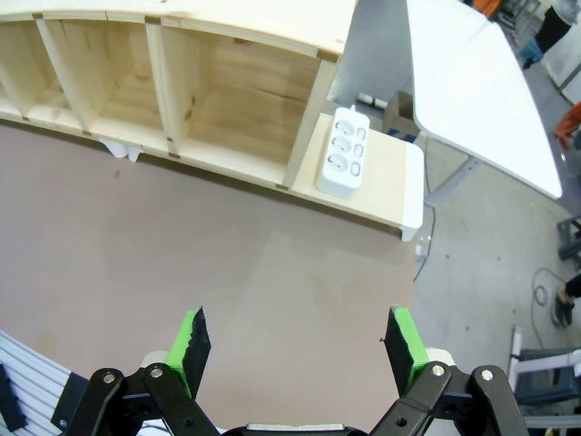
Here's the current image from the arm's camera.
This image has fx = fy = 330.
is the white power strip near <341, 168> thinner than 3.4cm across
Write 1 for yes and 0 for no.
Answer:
0
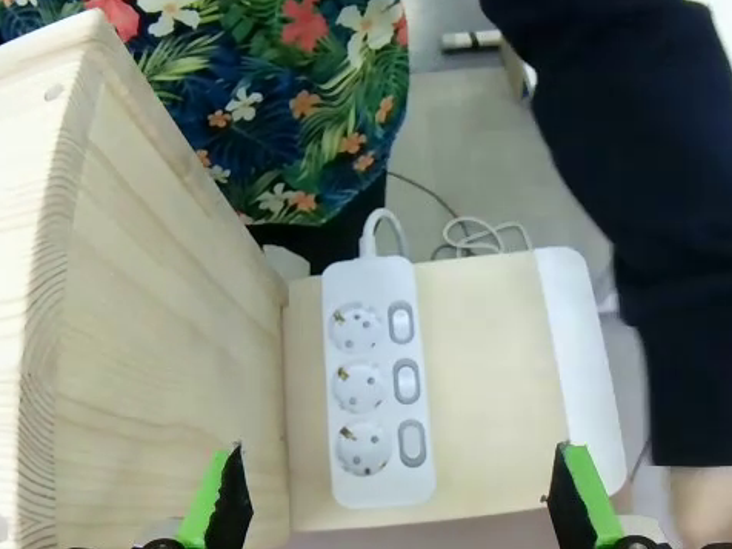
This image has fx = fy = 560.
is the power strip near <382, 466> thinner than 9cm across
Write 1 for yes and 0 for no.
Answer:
1
